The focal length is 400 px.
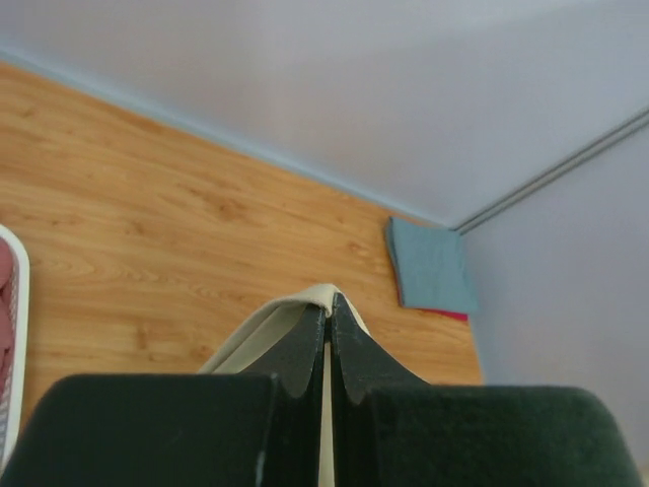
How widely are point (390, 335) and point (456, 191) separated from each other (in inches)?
17.58

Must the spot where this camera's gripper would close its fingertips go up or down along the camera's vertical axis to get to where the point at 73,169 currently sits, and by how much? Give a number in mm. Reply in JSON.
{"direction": "up", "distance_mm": 142}

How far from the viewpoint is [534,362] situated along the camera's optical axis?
92.9 centimetres

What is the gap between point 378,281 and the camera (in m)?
0.910

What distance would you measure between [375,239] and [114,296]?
58.9 centimetres

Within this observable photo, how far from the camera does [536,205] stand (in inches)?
40.03

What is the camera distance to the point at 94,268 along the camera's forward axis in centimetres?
57.4

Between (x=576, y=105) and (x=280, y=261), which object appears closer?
(x=280, y=261)

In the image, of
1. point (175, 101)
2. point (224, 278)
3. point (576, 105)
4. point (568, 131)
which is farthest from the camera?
point (568, 131)

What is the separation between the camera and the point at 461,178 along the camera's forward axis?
1012 millimetres

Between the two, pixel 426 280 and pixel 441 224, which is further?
pixel 441 224

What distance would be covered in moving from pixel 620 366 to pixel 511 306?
266 millimetres

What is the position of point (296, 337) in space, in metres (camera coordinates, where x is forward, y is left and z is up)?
(0.098, 0.009, -0.022)

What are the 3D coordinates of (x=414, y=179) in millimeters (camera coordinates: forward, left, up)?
(1003, -210, 171)

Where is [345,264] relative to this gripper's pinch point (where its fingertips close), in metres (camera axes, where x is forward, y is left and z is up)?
(0.725, -0.032, -0.019)

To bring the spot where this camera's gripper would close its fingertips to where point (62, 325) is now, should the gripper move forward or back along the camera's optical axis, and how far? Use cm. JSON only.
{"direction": "forward", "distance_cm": 37.0}

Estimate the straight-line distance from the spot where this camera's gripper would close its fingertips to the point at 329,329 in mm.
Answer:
40

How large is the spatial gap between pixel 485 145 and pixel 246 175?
549 mm

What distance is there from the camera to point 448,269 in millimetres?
1036

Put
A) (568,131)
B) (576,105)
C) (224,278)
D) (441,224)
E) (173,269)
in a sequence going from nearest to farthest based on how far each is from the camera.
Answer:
1. (173,269)
2. (224,278)
3. (576,105)
4. (568,131)
5. (441,224)

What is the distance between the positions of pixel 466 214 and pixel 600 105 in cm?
42.7

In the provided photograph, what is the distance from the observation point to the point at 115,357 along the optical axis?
1.766 ft

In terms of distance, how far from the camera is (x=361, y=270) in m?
0.896

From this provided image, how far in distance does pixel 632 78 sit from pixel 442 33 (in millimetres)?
424

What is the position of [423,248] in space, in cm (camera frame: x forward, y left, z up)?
(100.2, -23.2, -0.4)

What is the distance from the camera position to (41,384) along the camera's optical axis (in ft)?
1.574

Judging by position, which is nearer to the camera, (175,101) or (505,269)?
(175,101)
